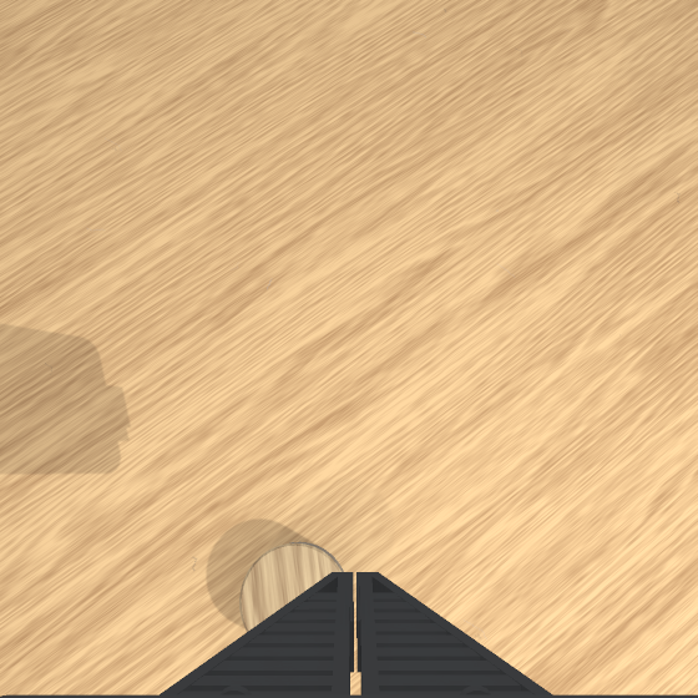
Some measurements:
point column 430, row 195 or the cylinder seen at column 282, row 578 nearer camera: cylinder seen at column 282, row 578
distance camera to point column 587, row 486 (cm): 27
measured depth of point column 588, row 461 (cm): 27
